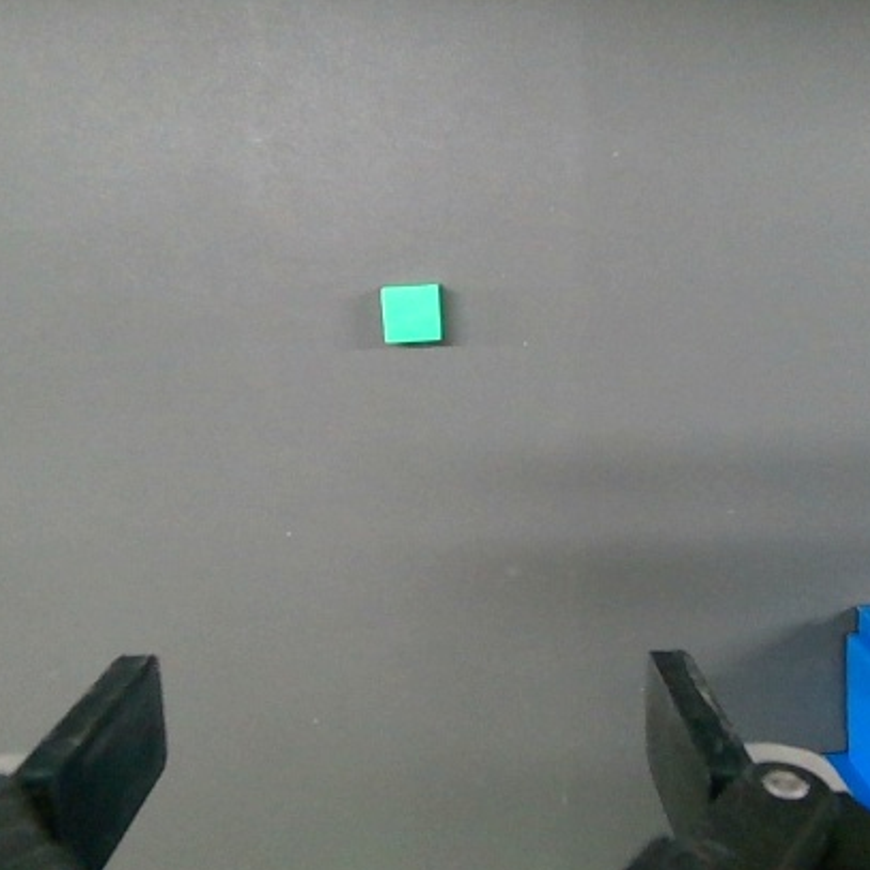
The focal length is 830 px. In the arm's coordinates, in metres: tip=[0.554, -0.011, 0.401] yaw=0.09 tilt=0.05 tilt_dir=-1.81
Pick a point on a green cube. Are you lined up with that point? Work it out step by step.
Green cube: pixel (413, 313)
Going straight down, the gripper lands at: (455, 404)
Gap right in the picture ≈ -0.026 m
Gap up in the picture ≈ 0.063 m
Picture right, in the arm's axes = (cos(yaw), sin(yaw)) = (cos(0.09), sin(0.09)) = (0.996, 0.090)
Picture up, in the arm's axes = (-sin(yaw), cos(yaw)) = (-0.090, 0.996)
Move = gap right * picture right + gap up * picture up = -0.026 * (0.996, 0.090) + 0.063 * (-0.090, 0.996) = (-0.032, 0.060) m
Goal = tip + move = (0.554, -0.011) + (-0.032, 0.060) = (0.522, 0.049) m
Length of the move = sqrt((-0.032)^2 + 0.060^2) = 0.068 m
Lined up (within 0.02 m)? 0.068 >= 0.02, so no
